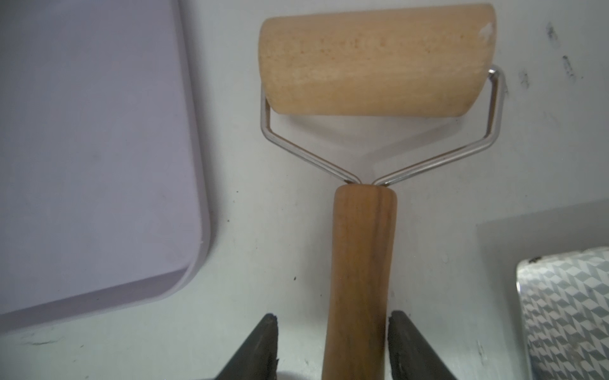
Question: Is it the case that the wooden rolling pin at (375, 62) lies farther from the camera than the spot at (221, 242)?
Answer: no

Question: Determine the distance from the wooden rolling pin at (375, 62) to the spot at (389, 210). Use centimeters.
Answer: about 5.7 cm

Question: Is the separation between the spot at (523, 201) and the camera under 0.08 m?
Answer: no

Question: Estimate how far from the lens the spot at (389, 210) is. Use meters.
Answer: about 0.091 m

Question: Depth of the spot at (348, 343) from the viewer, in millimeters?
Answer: about 84 mm

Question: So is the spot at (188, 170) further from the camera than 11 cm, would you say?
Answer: yes

